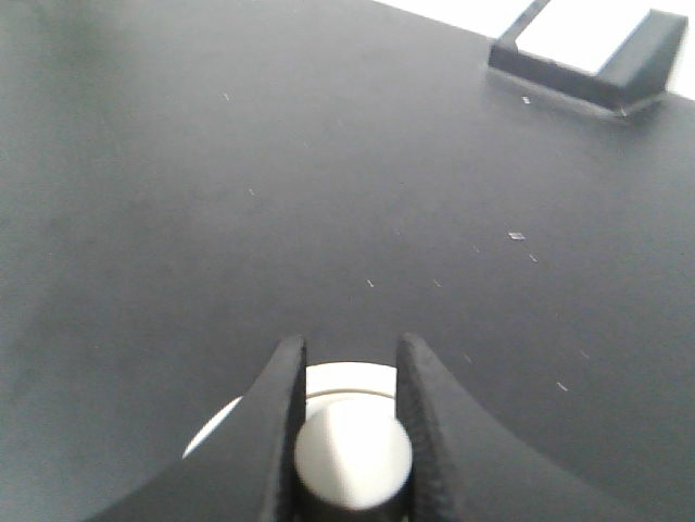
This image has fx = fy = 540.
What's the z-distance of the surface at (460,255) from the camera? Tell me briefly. The depth is 30.9 centimeters.
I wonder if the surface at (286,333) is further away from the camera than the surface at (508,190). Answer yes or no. no
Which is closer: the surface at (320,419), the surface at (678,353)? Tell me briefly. It's the surface at (320,419).
